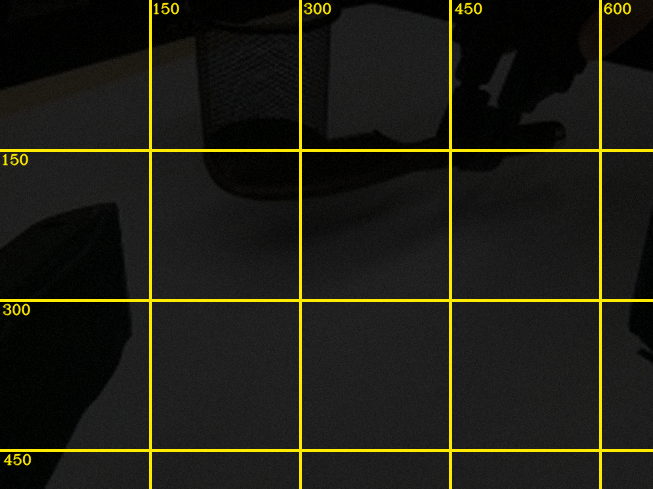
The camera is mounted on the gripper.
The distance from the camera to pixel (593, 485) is 207 mm.
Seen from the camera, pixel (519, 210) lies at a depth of 350 mm.
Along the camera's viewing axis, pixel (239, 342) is 256 mm out.
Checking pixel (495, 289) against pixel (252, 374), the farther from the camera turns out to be pixel (495, 289).
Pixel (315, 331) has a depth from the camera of 263 mm.
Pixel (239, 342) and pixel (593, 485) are 151 mm apart.
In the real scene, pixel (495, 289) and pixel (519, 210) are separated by 81 mm, point to point.
